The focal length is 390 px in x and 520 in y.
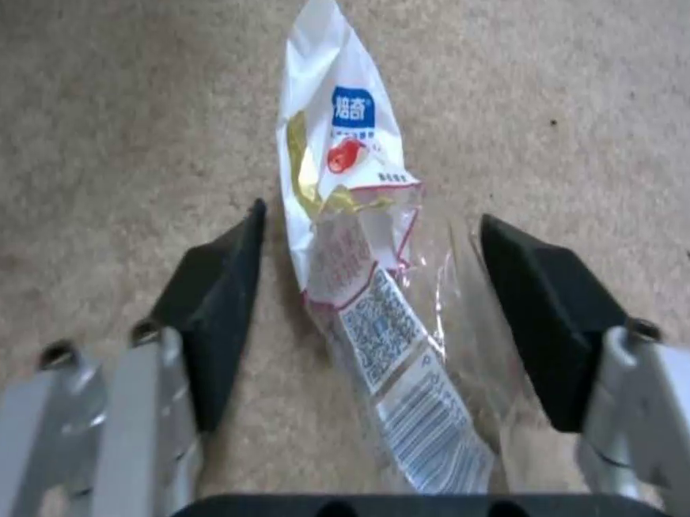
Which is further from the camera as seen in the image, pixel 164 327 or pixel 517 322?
pixel 517 322

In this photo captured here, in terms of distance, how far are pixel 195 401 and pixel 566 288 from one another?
9.9cm

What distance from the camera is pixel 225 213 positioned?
5.34 inches

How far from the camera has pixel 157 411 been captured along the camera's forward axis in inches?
2.93

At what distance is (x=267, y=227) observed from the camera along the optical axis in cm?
13.7

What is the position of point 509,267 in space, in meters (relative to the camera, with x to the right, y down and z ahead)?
(0.053, 0.002, 0.122)

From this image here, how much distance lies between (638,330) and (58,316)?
0.154 m

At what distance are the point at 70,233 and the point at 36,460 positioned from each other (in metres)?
0.069

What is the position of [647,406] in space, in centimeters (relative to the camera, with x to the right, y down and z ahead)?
(6.2, 2.3, 7.8)

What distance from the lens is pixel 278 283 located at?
131mm

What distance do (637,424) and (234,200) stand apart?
0.125m

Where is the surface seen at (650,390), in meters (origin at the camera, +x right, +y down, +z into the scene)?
(0.063, 0.020, 0.078)

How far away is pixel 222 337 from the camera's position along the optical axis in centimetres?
10.0

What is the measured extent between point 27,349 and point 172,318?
5.2cm

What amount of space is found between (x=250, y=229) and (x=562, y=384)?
0.308 ft

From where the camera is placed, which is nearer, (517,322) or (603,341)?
(603,341)

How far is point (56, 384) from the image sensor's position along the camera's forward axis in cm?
7.9

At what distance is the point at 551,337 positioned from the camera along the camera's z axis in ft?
0.331

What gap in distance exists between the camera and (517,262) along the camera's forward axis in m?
0.118

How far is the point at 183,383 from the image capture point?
0.285 ft
